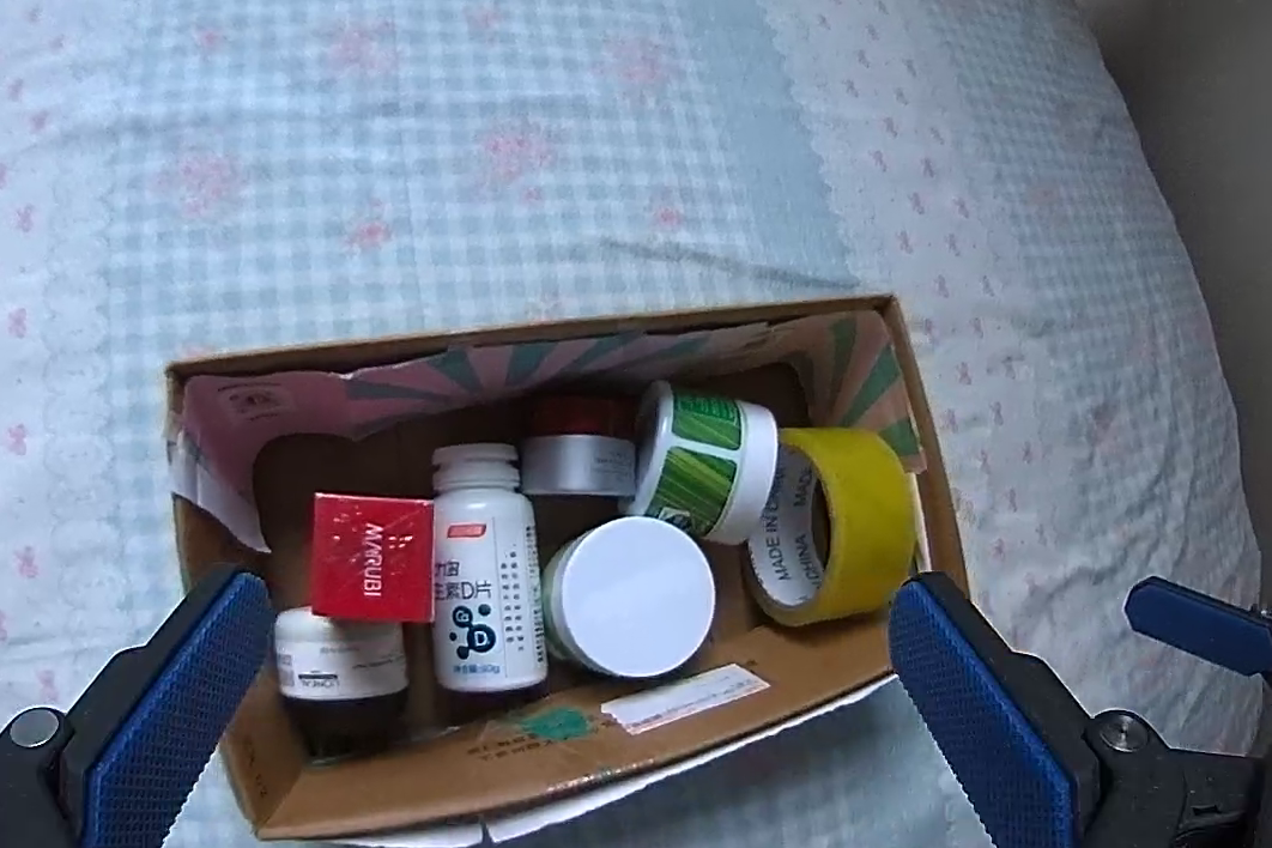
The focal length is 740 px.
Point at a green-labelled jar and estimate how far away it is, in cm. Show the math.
Position in the image: (708, 459)
Endpoints: (690, 533), (719, 396)
Size in pixels = √((719 − 690)² + (533 − 396)²) = 140 px
Actual size ≈ 6.2 cm
Distance = focal length × actual size / size in pixels = 740 × 6.2 / 140 = 32.8 cm
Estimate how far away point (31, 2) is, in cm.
33.5
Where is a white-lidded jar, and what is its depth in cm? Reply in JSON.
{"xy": [637, 595], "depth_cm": 29.7}
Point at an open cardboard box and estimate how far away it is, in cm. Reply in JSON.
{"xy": [391, 800], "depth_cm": 22.4}
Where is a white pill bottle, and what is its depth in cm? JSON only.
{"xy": [484, 576], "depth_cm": 29.3}
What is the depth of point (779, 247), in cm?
42.8
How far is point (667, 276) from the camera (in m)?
0.40
